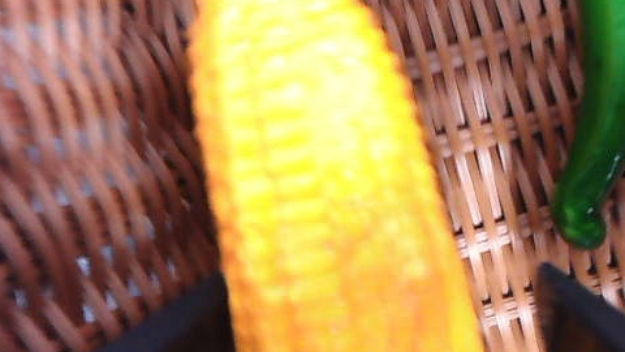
Query: How far away from the fingertips is the glossy orange-yellow corn at (358, 342), in inches?
Result: 0.9 inches
